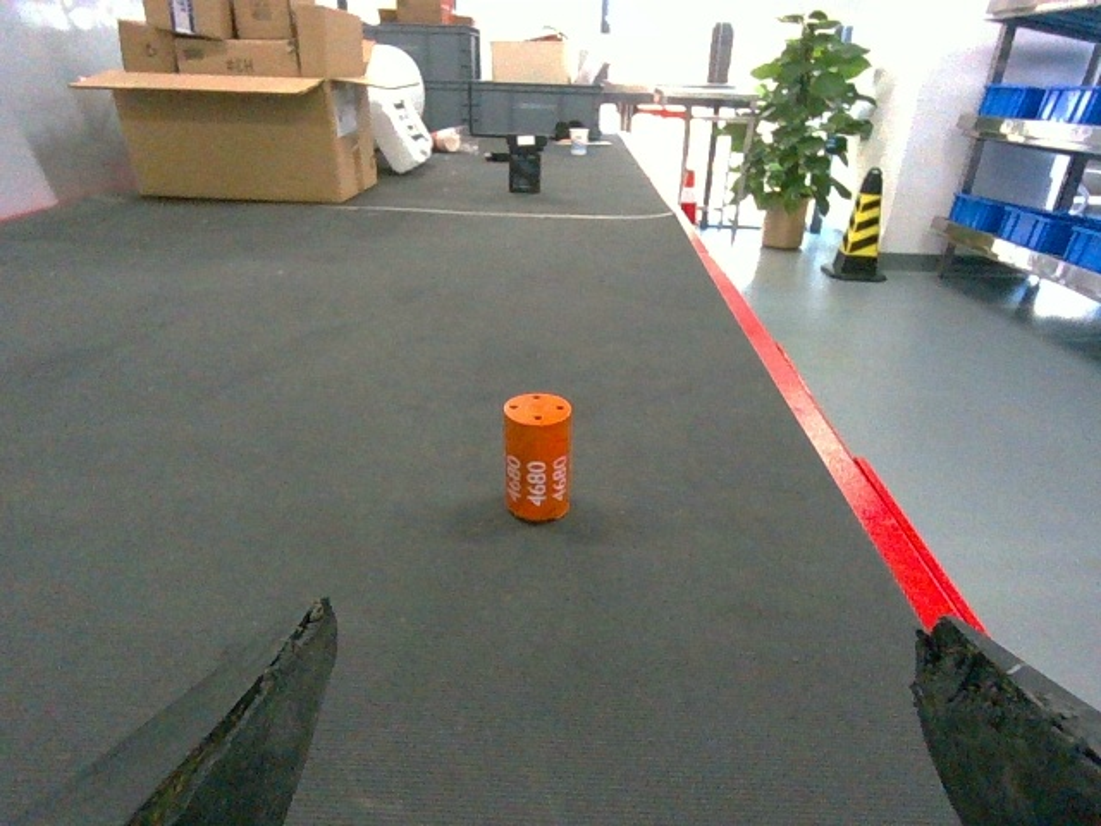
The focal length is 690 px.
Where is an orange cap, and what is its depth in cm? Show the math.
Pixel: (537, 455)
Edge pixels: (537, 393), (537, 522)
Apparent span = 522 - 393 = 129 px
True span ~ 8.8 cm
Depth = focal length * true span / apparent span = 690 * 8.8 / 129 = 47.1 cm
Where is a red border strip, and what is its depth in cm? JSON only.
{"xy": [861, 491], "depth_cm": 52.7}
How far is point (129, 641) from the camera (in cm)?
37.3
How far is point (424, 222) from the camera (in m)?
1.354
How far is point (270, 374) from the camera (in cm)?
69.7
